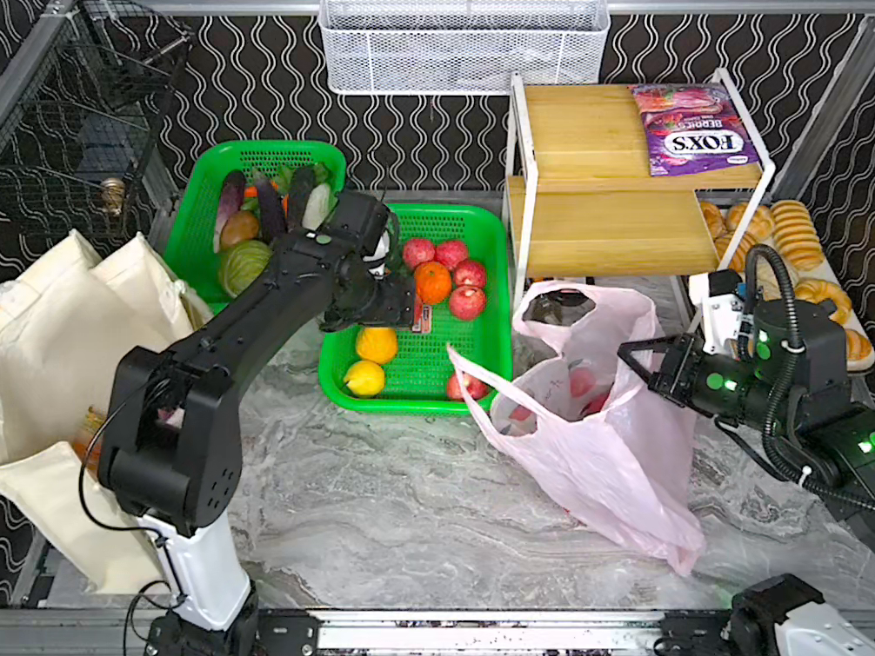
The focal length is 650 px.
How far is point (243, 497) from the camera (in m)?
0.881
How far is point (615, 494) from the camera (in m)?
0.710
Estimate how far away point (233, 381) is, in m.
0.508
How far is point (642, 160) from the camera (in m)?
0.805
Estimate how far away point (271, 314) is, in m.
0.570
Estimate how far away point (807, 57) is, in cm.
103.6
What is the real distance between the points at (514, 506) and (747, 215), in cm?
48.6
